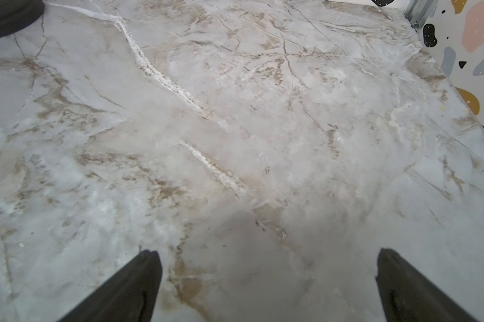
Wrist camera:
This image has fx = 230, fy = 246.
### For the black round stand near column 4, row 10, give the up-or-down offset from the gripper's boresight in the wrist image.
0.087 meters up

### Along the tool's pointing axis, how far past the tip is the black round stand?
approx. 0.202 meters

### By how much, and which way, is the black round stand off to the side of the gripper?
0.282 meters left

